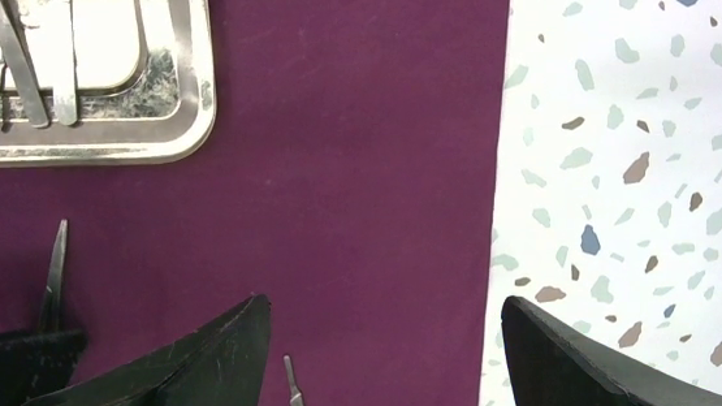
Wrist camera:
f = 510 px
Q1. Is the purple cloth at column 334, row 197 left or right of the gripper, and by how much? [inches] Answer in a sentence.
A1. My estimate is 1.2 in left.

Q2. Is the tray at column 141, row 17 left or right of the gripper, and by how much? [inches] Answer in a sentence.
A2. My estimate is 5.1 in left.

Q3. Is the slim silver instrument at column 297, row 402 left or right of the gripper, and by how much? [inches] Answer in a sentence.
A3. My estimate is 2.4 in left.

Q4. The slim silver instrument at column 297, row 402 — how far ahead of the fingertips along the approach axis? [inches] Tell me briefly.
A4. Estimated 2.3 in.

Q5. Please estimate how far the tray at column 141, row 17 lies ahead of the gripper tips along its pointing axis. [inches] Tell me briefly.
A5. 7.0 in.

Q6. How much farther forward along the gripper's pointing direction is the purple cloth at column 334, row 197 than the fingertips? [inches] Tell me briefly.
A6. 5.4 in from the fingertips.

